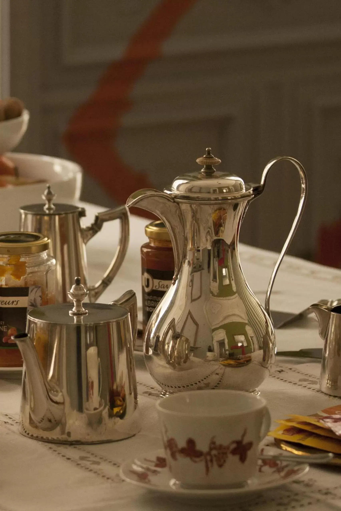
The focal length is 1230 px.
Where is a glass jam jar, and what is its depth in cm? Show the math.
Location: (155, 268)
Edge pixels: (143, 333), (160, 220)
Apparent size = √((160 − 143)² + (333 − 220)²) = 114 px
True size ≈ 12.6 cm
Depth = focal length × true size / apparent size = 1230 × 12.6 / 114 = 135.9 cm
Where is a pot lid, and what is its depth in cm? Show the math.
Location: (79, 311)
Edge pixels: (28, 313), (127, 311)
Apparent size = √((127 − 28)² + (313 − 311)²) = 99 px
True size ≈ 9.0 cm
Depth = focal length × true size / apparent size = 1230 × 9.0 / 99 = 111.8 cm
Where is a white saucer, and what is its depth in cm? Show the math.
Location: (168, 485)
Edge pixels: (122, 476), (301, 476)
Apparent size = 301 − 122 = 179 px
True size ≈ 14.5 cm
Depth = focal length × true size / apparent size = 1230 × 14.5 / 179 = 99.6 cm
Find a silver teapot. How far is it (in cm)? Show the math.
Location: (210, 284)
Edge pixels: (208, 147), (208, 387)
Apparent size = 387 − 147 = 240 px
True size ≈ 22.7 cm
Depth = focal length × true size / apparent size = 1230 × 22.7 / 240 = 116.3 cm
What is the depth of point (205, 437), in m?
0.973
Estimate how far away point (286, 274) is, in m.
1.799
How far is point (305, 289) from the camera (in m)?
1.702
